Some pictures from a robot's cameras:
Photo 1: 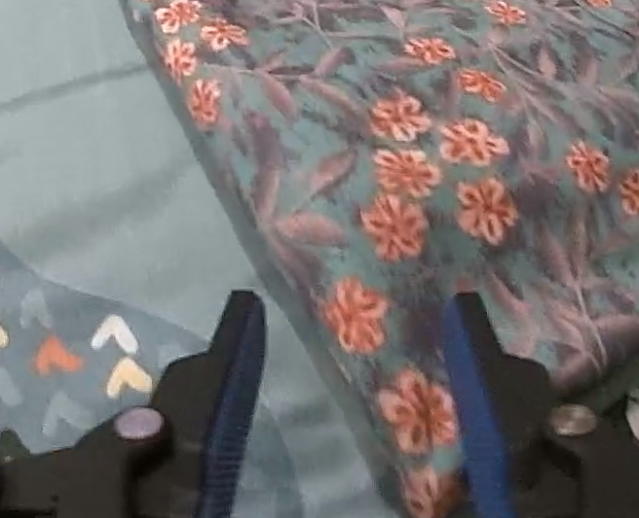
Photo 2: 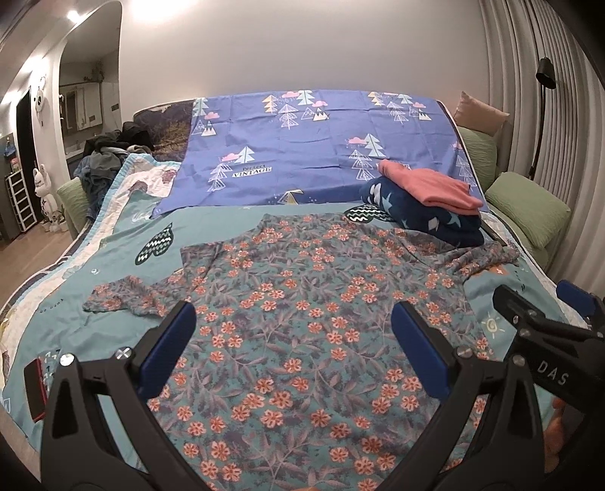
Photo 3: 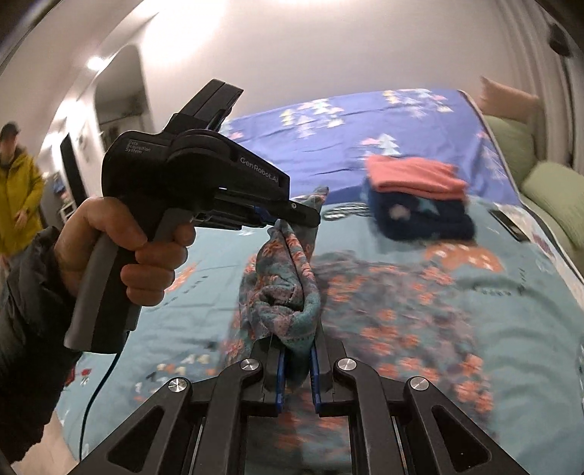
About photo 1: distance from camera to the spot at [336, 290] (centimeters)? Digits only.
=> 15.4
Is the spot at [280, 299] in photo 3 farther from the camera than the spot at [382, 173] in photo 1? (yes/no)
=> no
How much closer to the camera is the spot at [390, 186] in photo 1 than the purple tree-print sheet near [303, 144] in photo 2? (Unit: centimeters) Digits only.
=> 82.4
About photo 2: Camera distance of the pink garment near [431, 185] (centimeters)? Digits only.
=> 41.8
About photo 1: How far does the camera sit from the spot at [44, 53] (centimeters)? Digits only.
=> 22.1
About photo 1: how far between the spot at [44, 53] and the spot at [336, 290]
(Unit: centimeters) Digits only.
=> 16.4
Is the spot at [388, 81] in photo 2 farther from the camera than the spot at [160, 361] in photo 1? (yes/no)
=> yes
